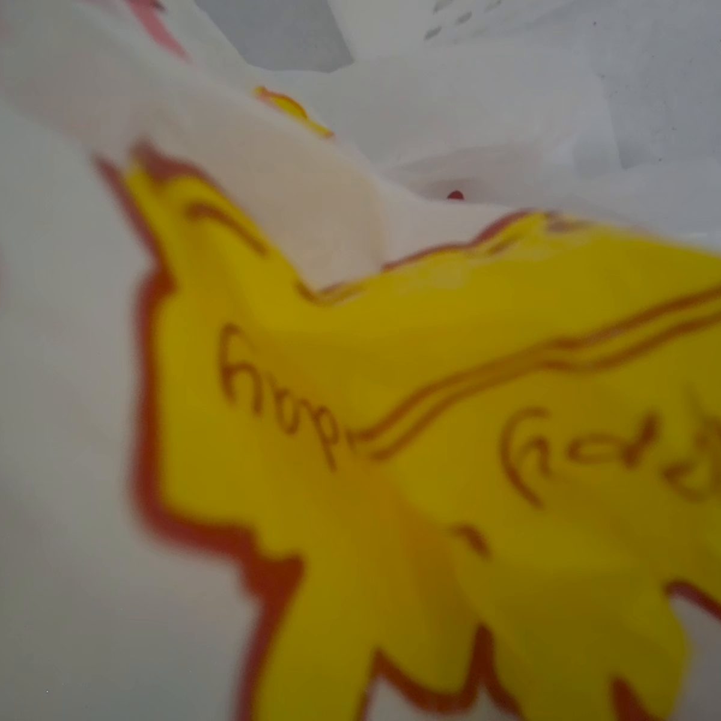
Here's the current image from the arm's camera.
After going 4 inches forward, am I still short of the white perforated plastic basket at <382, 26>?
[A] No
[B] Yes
[B]
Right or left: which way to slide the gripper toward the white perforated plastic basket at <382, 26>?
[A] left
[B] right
[B]
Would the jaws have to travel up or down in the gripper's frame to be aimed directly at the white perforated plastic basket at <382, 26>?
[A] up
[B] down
[A]
